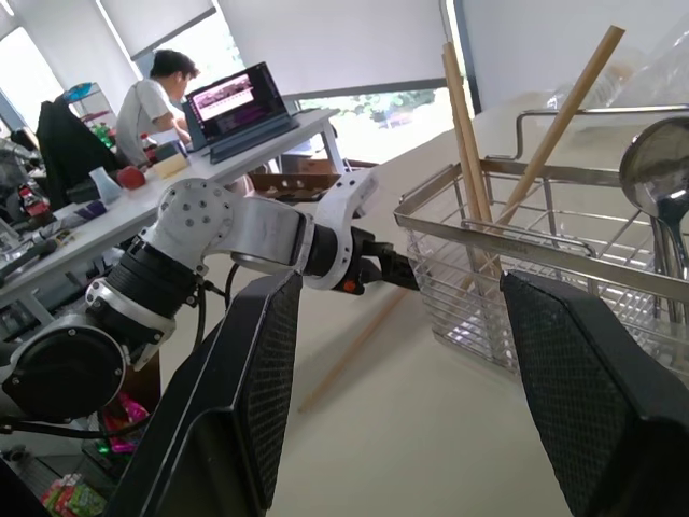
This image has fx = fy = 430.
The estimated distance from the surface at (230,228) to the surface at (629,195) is 10 inches.
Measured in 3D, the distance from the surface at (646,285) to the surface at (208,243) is 11 inches.
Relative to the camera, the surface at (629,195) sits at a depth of 9 inches.
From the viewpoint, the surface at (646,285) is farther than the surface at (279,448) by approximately 4 inches.
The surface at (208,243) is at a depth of 12 inches.
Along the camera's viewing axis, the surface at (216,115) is 61 inches out.
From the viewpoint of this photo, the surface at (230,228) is 13 inches away.
